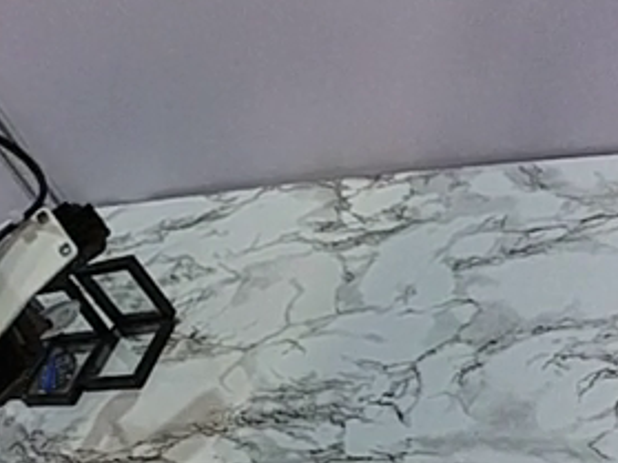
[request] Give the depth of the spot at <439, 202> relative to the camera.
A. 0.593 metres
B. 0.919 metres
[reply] A.
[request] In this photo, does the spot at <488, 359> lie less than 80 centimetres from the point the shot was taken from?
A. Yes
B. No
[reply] A.
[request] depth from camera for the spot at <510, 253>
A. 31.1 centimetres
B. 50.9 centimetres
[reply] B.
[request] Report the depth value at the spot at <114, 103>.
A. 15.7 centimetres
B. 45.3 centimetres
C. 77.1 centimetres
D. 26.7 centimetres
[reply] C.
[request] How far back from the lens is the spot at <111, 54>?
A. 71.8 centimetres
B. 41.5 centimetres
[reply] A.
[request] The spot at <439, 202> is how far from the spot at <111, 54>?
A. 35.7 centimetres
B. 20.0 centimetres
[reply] A.
